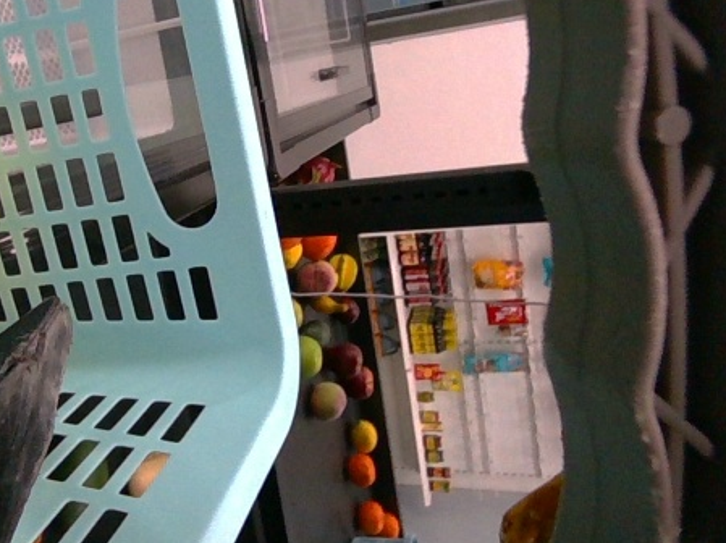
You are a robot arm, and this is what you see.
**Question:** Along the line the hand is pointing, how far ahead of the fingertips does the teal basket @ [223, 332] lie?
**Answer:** 14.1 cm.

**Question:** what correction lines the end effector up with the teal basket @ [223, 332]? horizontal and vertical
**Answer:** Left: 2.9 cm / down: 12.9 cm.

